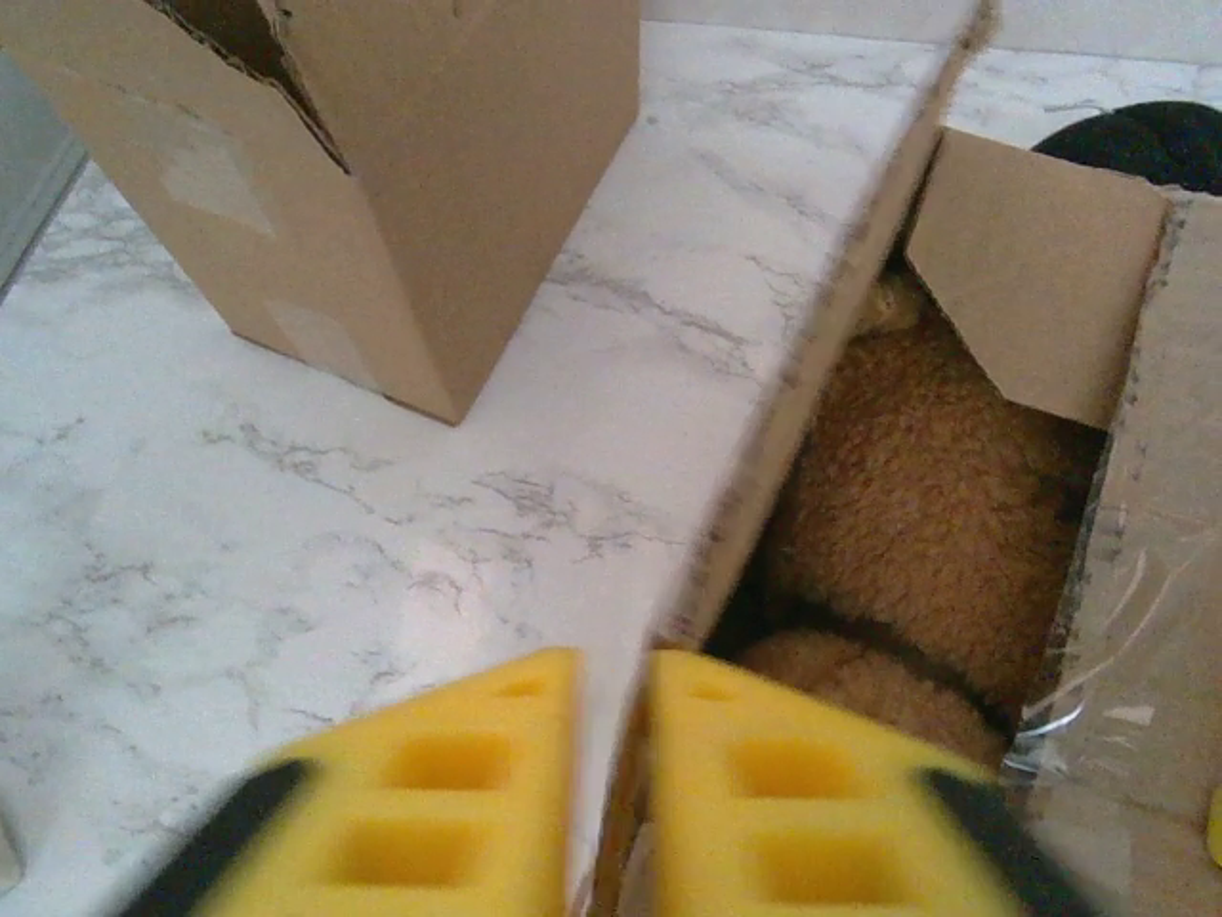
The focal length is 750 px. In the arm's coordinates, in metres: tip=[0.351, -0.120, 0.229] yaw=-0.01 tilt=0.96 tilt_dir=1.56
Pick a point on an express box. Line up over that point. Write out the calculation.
Express box: at (1041, 268)
Where the gripper would land: (618, 770)
Offset right in the picture ≈ 0.115 m
Offset up in the picture ≈ 0.119 m
Picture right, in the arm's axes = (cos(yaw), sin(yaw)) = (cos(-0.01), sin(-0.01)) = (1.000, -0.010)
Picture up, in the arm's axes = (-sin(yaw), cos(yaw)) = (0.010, 1.000)
Move = offset right · picture right + offset up · picture up = 0.115 · (1.000, -0.010) + 0.119 · (0.010, 1.000) = (0.116, 0.118) m
Target = tip + move = (0.351, -0.120) + (0.116, 0.118) = (0.467, -0.002) m
Distance to move = √(0.116² + 0.118²) = 0.165 m
Lined up to begin with (within 0.02 m)? 0.165 ≥ 0.02, so no
